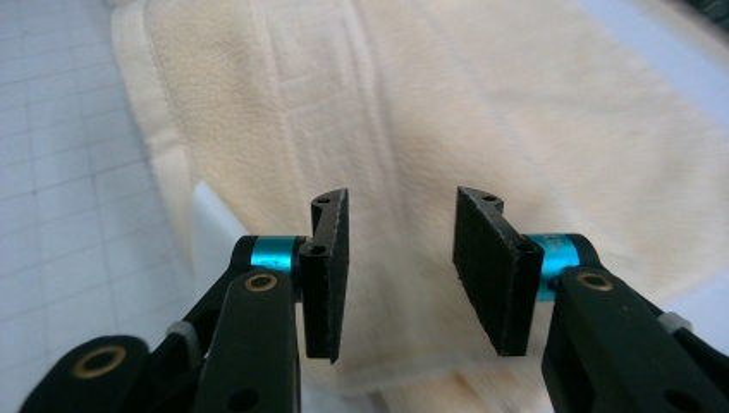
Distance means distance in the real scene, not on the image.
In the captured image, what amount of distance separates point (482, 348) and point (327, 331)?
0.295ft

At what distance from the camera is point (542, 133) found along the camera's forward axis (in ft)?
0.708

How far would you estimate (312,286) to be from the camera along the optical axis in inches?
2.96

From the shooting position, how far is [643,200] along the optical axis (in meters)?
0.198

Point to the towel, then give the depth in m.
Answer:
[447, 129], 0.193 m

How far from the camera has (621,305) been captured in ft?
0.203

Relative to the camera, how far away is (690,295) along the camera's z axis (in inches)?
6.79

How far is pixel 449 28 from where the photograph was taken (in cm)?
26.1

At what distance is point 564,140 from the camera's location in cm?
21.5

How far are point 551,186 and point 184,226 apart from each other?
17.9 centimetres

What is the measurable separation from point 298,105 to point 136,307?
0.396ft

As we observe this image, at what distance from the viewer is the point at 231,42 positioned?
216mm

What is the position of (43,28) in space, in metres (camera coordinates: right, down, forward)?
(-0.195, -0.108, 0.226)

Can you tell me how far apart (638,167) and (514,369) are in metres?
0.151

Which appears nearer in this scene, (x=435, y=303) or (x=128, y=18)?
(x=435, y=303)

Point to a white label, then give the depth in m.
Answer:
(207, 224), 0.157 m

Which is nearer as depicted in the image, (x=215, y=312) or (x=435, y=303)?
(x=215, y=312)

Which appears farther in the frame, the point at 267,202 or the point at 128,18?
the point at 128,18

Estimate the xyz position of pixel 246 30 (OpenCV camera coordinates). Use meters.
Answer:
(-0.069, -0.104, 0.220)
